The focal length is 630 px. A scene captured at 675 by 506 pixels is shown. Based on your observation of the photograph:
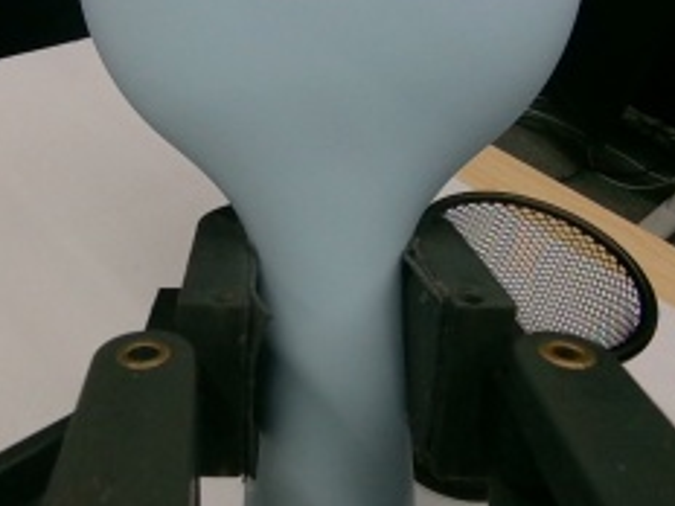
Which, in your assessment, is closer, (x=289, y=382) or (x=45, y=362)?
(x=289, y=382)

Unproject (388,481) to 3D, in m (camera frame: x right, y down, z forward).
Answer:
(0.007, 0.031, 0.090)

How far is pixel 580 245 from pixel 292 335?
21.3 cm

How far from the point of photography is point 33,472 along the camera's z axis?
6.3cm

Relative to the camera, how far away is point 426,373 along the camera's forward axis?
3.18 inches

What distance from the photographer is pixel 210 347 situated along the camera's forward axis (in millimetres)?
73

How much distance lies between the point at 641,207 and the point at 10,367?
1.696m

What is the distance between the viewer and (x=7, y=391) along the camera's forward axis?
0.265 metres

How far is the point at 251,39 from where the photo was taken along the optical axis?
0.072 meters

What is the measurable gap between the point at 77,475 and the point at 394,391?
0.159 ft

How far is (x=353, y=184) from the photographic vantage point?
0.260 ft

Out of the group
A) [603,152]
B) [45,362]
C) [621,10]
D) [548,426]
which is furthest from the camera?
[603,152]

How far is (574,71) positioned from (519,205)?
5.507 ft

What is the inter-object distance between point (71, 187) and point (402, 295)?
0.333m

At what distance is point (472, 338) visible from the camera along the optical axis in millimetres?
75

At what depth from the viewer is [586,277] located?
0.270 metres

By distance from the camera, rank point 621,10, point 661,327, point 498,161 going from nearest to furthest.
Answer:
point 661,327 < point 498,161 < point 621,10

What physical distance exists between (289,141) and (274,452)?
43mm

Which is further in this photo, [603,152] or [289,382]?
[603,152]

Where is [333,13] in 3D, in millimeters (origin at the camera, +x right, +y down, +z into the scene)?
(-1, -28, 72)

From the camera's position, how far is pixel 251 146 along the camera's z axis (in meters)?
0.077

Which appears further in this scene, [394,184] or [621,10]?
[621,10]

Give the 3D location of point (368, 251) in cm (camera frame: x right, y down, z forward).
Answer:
(0.4, 0.0, 8.3)
